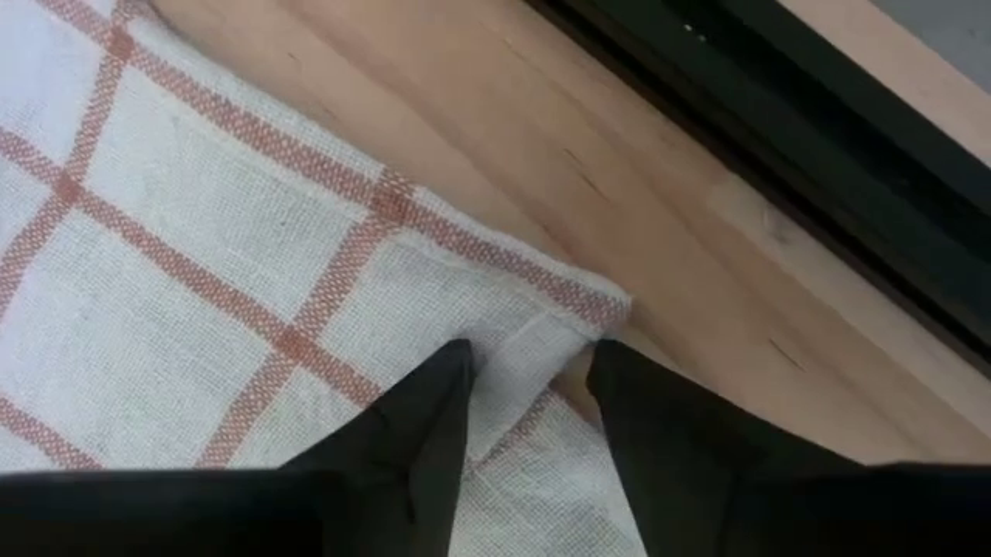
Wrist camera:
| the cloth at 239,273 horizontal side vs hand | left |
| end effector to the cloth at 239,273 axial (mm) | 27 |
